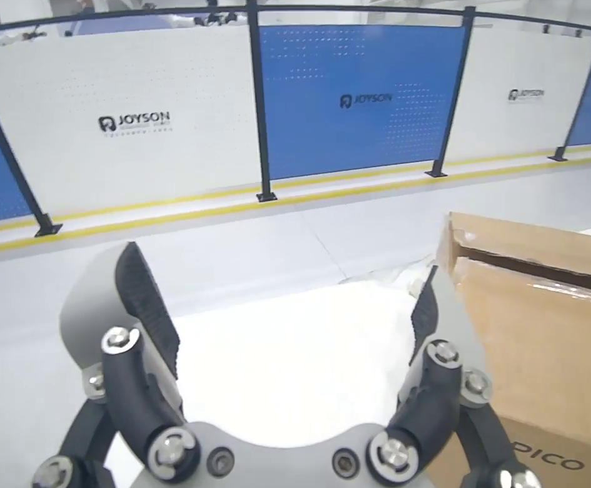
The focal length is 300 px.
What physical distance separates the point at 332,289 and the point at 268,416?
0.217 m

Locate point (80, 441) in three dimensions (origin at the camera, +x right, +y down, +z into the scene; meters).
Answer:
(-0.056, 0.051, 0.070)

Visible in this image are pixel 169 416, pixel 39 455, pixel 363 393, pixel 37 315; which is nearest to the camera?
pixel 169 416

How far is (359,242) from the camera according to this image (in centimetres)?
171.1

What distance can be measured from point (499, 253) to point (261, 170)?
1.960 m

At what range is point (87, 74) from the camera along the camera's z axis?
1.489 meters

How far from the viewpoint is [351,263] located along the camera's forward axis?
1541 millimetres

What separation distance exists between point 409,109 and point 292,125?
876 mm

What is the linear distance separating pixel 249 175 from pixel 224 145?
0.271 metres

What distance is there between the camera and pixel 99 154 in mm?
1718

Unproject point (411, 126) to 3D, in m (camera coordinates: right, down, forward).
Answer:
(0.865, -0.875, 2.268)

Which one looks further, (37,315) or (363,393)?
(37,315)

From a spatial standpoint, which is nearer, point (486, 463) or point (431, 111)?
point (486, 463)

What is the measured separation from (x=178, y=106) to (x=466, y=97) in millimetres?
2050

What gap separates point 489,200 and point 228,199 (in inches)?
72.24

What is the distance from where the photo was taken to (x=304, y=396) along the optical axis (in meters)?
0.329

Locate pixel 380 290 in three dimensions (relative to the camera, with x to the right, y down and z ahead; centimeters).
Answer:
(13.3, 7.3, 47.1)

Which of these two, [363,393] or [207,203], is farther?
[207,203]

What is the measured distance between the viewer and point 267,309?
43.9cm

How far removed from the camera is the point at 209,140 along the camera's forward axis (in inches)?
74.29

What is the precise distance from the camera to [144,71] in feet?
5.163

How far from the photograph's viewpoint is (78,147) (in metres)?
1.658

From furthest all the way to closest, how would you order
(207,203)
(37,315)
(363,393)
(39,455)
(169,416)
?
(207,203) → (37,315) → (39,455) → (363,393) → (169,416)
